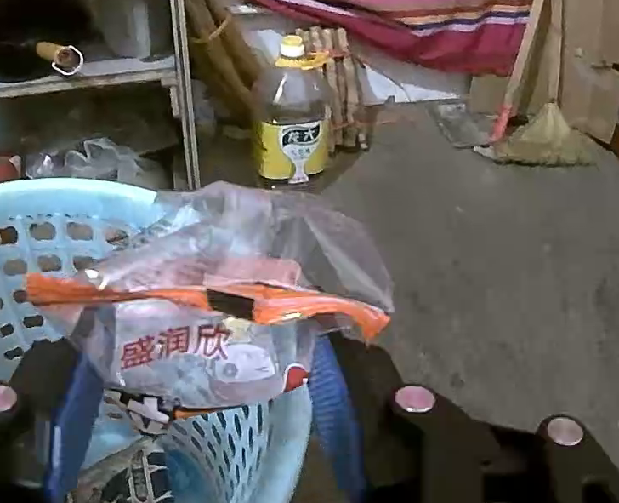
Looking through the camera, point (153, 101) is about 104.4 centimetres away.
Looking through the camera, the plastic bag at (201, 328) is about 9.8 centimetres away.
Looking through the camera, point (458, 347) is about 86.2 centimetres away.
Looking through the camera, point (293, 336) is about 10.4 centimetres away.
Looking through the camera, point (557, 63) is about 129.0 centimetres away.
Looking through the camera, point (168, 379) is about 9.8 centimetres away.
From where the picture was taken, point (67, 199) is about 27.3 centimetres away.
